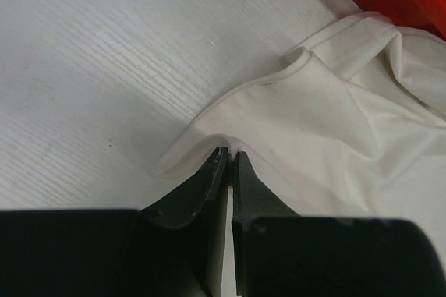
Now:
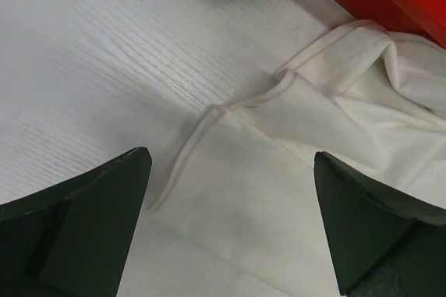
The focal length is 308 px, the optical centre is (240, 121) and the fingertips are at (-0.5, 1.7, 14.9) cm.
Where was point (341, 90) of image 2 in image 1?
[346, 76]
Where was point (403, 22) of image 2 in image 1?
[408, 17]
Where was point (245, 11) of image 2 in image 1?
out of view
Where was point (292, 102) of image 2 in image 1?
[306, 81]
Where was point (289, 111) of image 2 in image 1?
[303, 89]
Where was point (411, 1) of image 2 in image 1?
out of view
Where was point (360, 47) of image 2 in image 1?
[368, 35]
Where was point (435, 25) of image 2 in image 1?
[442, 16]
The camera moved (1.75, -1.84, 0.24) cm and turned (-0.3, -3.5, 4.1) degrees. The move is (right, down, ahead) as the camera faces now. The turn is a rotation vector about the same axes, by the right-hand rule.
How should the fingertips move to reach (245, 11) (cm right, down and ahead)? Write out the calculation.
Same point in image 1: out of view, so can't triangulate
Depth by eye ~ 21.5 cm
Right of the camera = (x - centre x) * depth / focal length = (245 - 240) * 21.5 / 308 = 0.3 cm
Down from the camera = (y - centre y) * depth / focal length = (11 - 121) * 21.5 / 308 = -7.7 cm
From the fingertips = (right, down, depth) - fingertips = (0.3, -7.7, 21.5) - (-0.5, 1.7, 14.9) = (0.8, -9.4, 6.6) cm
Would the fingertips close on that exact spot? no
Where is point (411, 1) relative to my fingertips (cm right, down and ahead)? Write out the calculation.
Same point in image 1: out of view, so can't triangulate
Depth by eye ~ 16.7 cm
Right of the camera ~ 9.4 cm
Down from the camera ~ -6.6 cm
From the fingertips = (right, down, depth) - fingertips = (9.4, -6.6, 16.7) - (-0.5, 1.7, 14.9) = (9.9, -8.3, 1.8) cm
Would the fingertips close on that exact spot? no
